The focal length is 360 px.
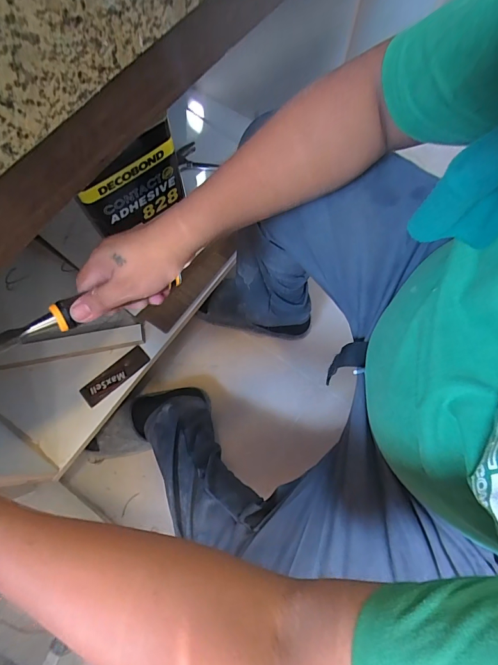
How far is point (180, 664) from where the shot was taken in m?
0.206

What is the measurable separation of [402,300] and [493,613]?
0.261 meters

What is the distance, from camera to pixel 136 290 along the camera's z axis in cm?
33.1

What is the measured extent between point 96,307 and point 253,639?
11.00 inches

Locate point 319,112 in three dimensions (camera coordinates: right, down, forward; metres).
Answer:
(0.064, -0.198, 0.326)

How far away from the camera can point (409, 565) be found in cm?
39.3

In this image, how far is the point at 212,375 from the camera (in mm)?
820

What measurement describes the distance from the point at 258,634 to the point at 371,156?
40.1cm

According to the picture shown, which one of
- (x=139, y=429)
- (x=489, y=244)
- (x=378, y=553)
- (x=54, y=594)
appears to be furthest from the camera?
(x=139, y=429)

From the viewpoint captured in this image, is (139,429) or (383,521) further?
(139,429)

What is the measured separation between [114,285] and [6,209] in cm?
9.6

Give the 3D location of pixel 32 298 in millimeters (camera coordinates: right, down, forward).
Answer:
(-443, -70, 741)

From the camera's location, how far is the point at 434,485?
0.319 m

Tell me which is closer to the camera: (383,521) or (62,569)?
(62,569)

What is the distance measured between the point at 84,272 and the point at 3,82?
17.0cm

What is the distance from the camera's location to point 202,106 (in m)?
0.854

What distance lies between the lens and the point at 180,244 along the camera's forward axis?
329 millimetres

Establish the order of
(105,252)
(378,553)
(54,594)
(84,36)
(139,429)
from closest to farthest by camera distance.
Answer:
(84,36), (54,594), (105,252), (378,553), (139,429)

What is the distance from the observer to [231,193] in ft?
1.104

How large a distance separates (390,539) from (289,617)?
0.235m

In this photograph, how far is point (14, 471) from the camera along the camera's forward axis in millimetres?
591

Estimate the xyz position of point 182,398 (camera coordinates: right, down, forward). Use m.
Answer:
(-0.129, 0.127, 0.699)

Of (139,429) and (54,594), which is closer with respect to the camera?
(54,594)
